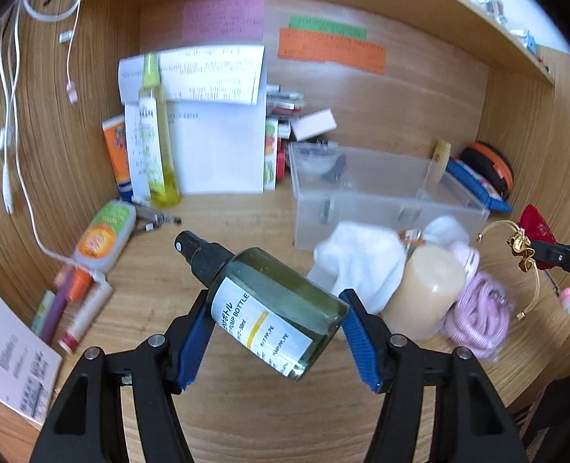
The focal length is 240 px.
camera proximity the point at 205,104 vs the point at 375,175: point at 205,104
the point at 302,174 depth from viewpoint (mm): 390
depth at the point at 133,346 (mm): 149
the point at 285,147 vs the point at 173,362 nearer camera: point at 173,362
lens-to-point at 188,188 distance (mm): 344
